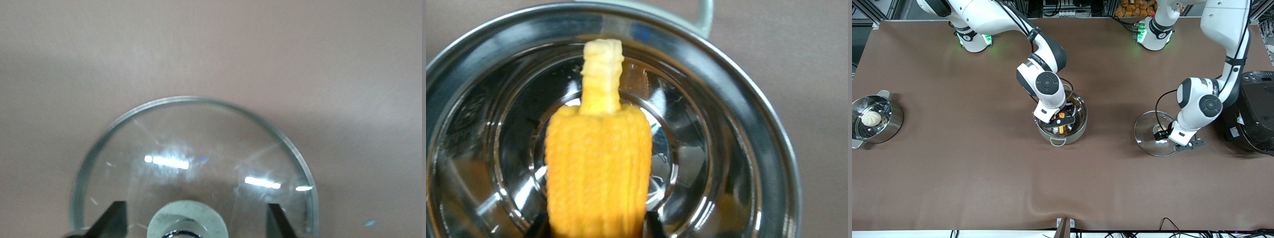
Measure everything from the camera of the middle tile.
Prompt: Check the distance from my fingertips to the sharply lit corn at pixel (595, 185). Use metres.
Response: The sharply lit corn at pixel (595, 185) is 0.038 metres away.

